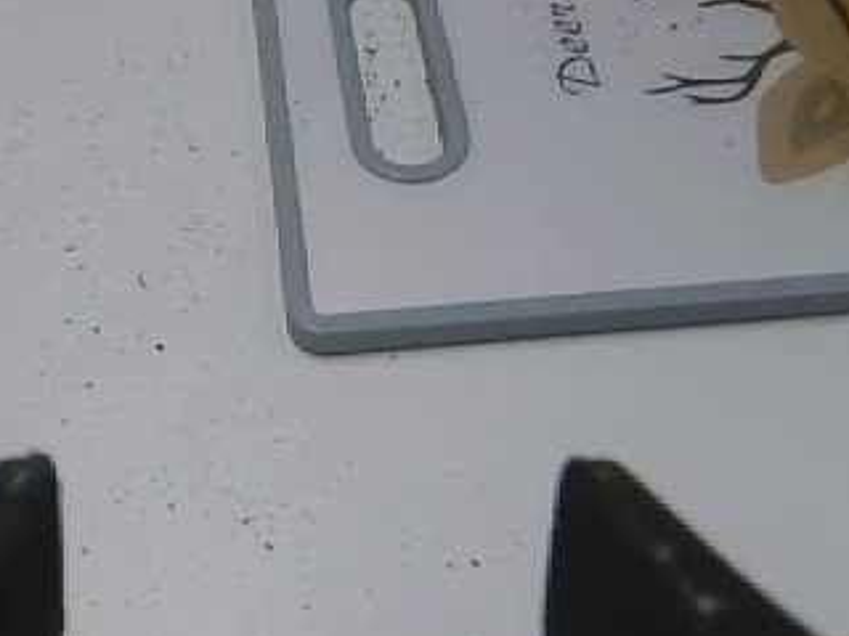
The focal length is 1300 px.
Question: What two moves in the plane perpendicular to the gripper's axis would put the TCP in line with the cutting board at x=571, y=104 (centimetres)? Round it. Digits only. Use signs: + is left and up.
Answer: [-9, -5]

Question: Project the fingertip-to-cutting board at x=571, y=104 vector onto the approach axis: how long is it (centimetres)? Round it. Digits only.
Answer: 33

